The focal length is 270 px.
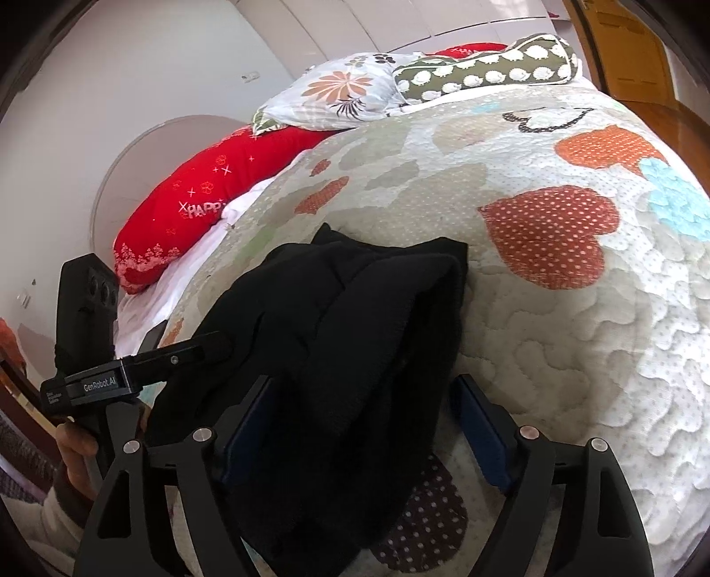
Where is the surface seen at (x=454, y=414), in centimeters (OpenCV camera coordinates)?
(3.9, 4.6, 10.5)

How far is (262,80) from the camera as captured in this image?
1.587 meters

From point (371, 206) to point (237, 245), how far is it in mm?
282

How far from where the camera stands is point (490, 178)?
180mm

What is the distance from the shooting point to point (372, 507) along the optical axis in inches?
3.32

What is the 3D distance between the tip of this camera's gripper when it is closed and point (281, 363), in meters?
0.044

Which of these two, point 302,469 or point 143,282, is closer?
point 302,469

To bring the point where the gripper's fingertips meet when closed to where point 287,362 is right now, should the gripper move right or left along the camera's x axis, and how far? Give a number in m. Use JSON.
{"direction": "left", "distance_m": 0.039}

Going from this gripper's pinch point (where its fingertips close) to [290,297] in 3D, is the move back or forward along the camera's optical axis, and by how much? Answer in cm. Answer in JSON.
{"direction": "forward", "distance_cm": 2.7}

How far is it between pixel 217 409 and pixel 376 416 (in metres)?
0.104

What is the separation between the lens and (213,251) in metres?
0.496

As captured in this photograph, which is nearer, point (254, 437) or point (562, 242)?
point (254, 437)

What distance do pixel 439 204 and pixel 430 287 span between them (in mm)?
112

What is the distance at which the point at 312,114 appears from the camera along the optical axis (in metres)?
0.565

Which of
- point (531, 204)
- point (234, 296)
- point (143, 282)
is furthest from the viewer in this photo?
point (143, 282)

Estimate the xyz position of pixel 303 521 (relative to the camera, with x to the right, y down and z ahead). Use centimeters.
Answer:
(-2.3, 8.4, 8.0)

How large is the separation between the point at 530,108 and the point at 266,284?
376 millimetres

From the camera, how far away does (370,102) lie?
0.538 metres

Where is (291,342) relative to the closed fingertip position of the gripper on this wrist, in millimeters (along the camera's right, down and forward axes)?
(-39, -17, 13)

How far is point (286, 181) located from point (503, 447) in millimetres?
570

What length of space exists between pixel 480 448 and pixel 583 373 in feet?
0.187

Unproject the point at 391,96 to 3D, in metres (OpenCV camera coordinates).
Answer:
(0.079, -0.553, 0.561)

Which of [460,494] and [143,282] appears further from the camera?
[143,282]

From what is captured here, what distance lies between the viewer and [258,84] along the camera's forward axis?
1.576m

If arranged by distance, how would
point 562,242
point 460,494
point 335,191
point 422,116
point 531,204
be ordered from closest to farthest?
point 460,494, point 562,242, point 531,204, point 335,191, point 422,116

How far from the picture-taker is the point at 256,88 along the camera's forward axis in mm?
1575

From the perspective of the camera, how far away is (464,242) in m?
0.163
